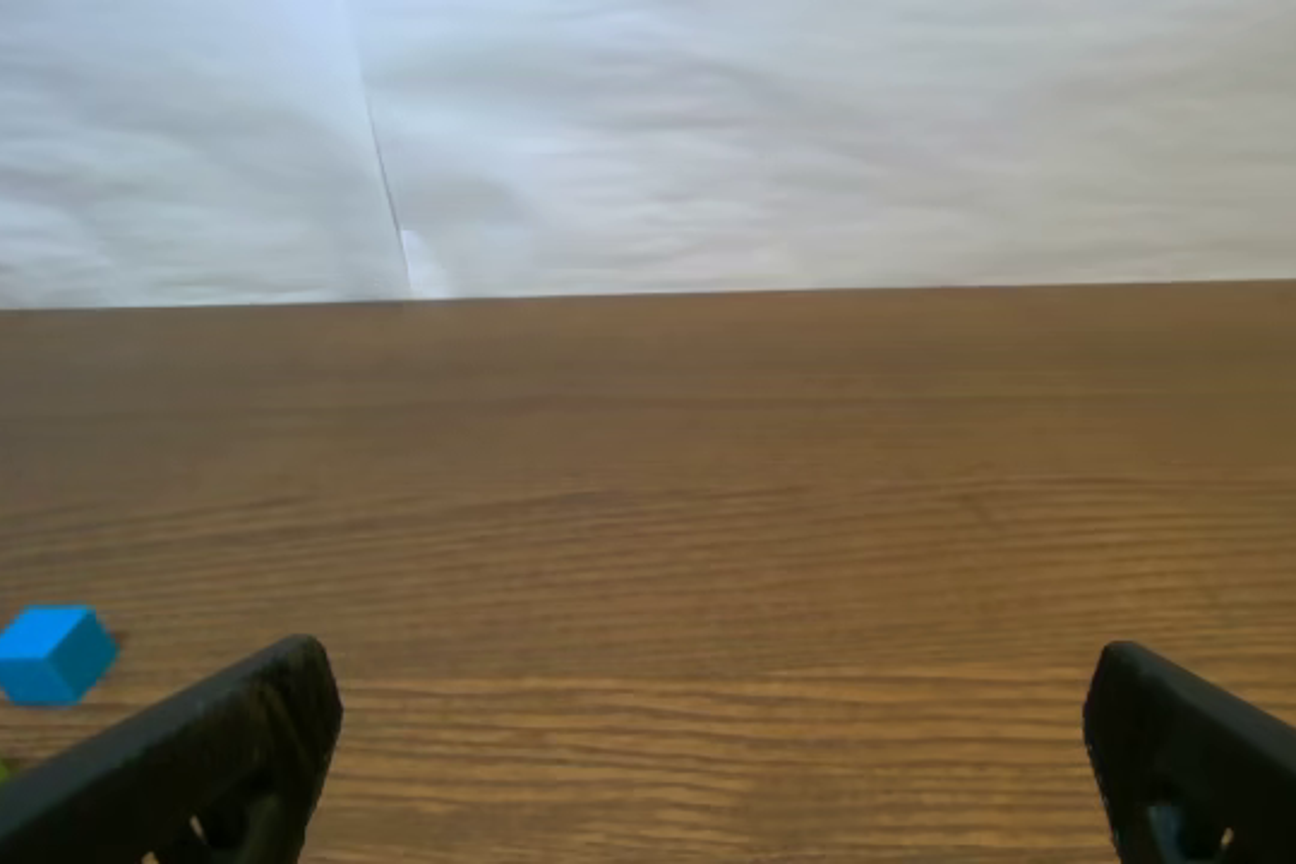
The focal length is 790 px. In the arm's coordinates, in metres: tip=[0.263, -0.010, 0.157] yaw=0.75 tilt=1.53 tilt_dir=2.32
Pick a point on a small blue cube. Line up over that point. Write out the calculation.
Small blue cube: pixel (46, 658)
Going straight down, the gripper lands: below the image
Offset right in the image ≈ -0.257 m
Offset up in the image ≈ 0.137 m
Image right, in the arm's axes = (cos(yaw), sin(yaw)) = (cos(0.75), sin(0.75)) = (0.732, 0.682)
Image up, in the arm's axes = (-sin(yaw), cos(yaw)) = (-0.682, 0.732)
Move = offset right * image right + offset up * image up = -0.257 * (0.732, 0.682) + 0.137 * (-0.682, 0.732) = (-0.282, -0.075) m
New position = tip + move = (0.263, -0.010) + (-0.282, -0.075) = (-0.019, -0.085) m
Distance to move = sqrt((-0.282)^2 + (-0.075)^2) = 0.292 m
Lined up already (within 0.02 m)? 0.292 >= 0.02, so no
